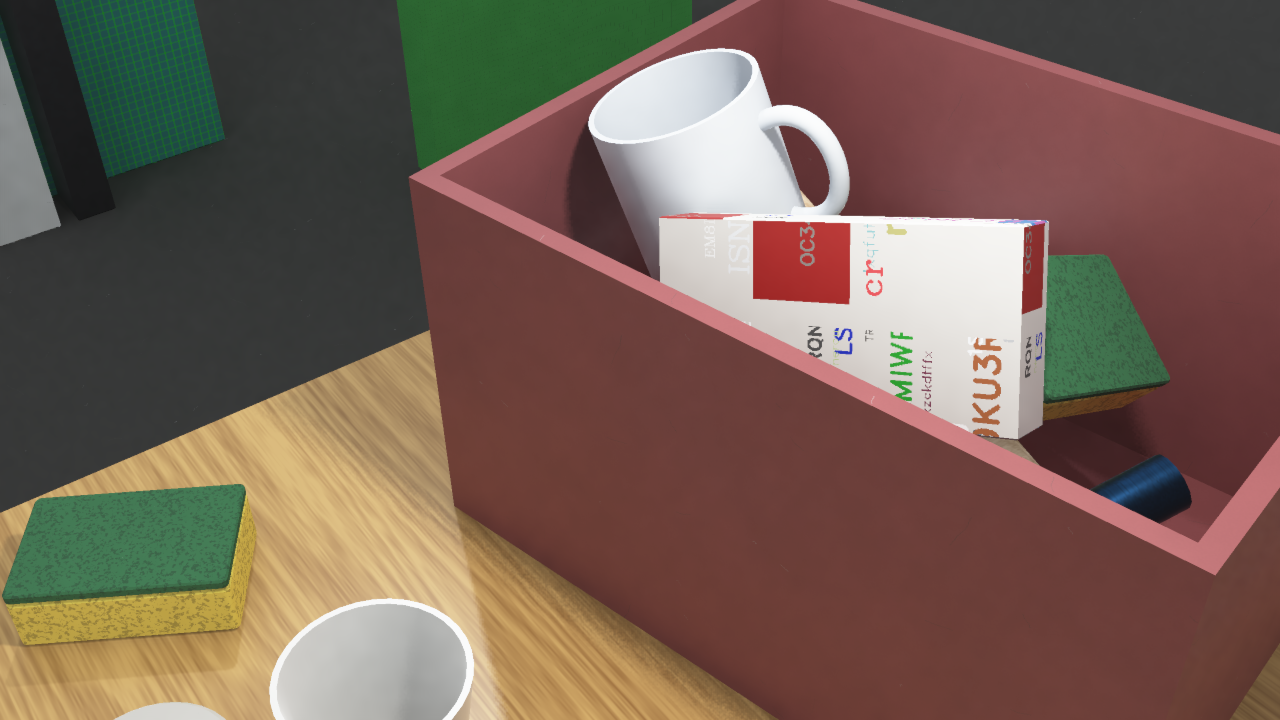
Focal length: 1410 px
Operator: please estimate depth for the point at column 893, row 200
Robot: About 0.865 m.
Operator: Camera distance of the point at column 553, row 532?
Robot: About 0.751 m.
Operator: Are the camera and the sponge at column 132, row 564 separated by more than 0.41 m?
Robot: Yes.
